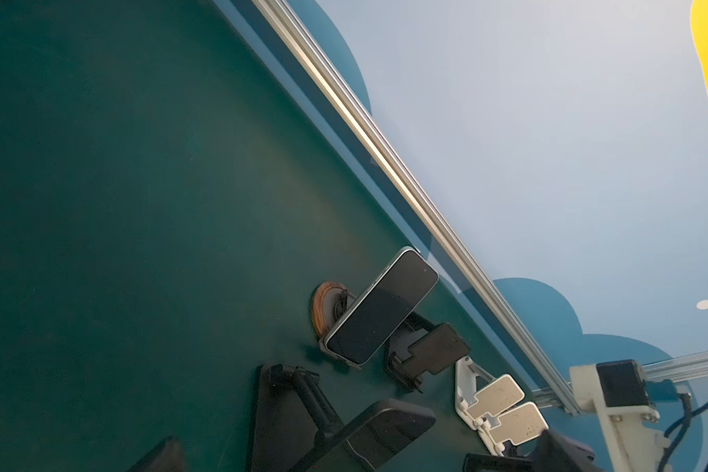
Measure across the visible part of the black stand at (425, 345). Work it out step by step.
Physical size ≈ 10.3 cm
Opposite edges: (392, 376), (449, 324)
Size in the image = √((449 - 392)² + (376 - 324)²) = 77 px
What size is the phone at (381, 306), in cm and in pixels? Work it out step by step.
Physical size ≈ 14.3 cm
Opposite edges: (337, 357), (424, 260)
Size in the image = √((424 - 337)² + (357 - 260)²) = 130 px
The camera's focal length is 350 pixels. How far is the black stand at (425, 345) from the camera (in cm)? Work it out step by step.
Distance = focal length · physical size / size in the image = 350 · 10.3 / 77 = 46.8 cm
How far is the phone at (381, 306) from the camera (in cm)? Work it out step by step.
Distance = focal length · physical size / size in the image = 350 · 14.3 / 130 = 38.5 cm
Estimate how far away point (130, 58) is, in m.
0.35
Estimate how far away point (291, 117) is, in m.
0.53
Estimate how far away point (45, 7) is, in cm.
30.8
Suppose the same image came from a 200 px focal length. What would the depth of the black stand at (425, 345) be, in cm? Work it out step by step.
Distance = focal length · physical size / size in the image = 200 · 10.3 / 77 = 26.8 cm
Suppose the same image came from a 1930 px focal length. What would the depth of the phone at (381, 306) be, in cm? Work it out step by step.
Distance = focal length · physical size / size in the image = 1930 · 14.3 / 130 = 212.3 cm
